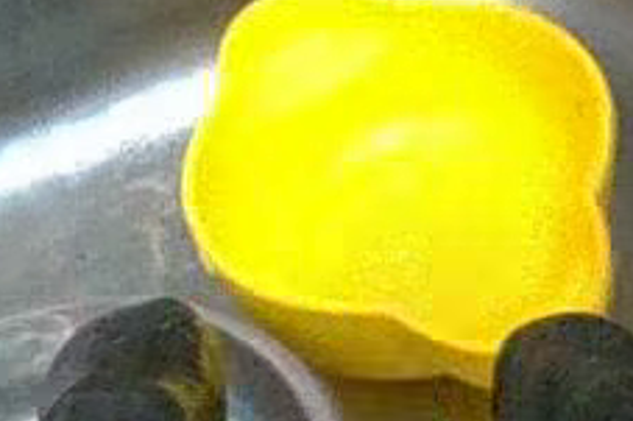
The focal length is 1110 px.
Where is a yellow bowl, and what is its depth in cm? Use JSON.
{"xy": [408, 171], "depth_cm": 30.2}
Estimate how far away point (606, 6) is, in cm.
31.9
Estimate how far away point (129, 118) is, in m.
0.34
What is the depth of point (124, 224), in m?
0.32
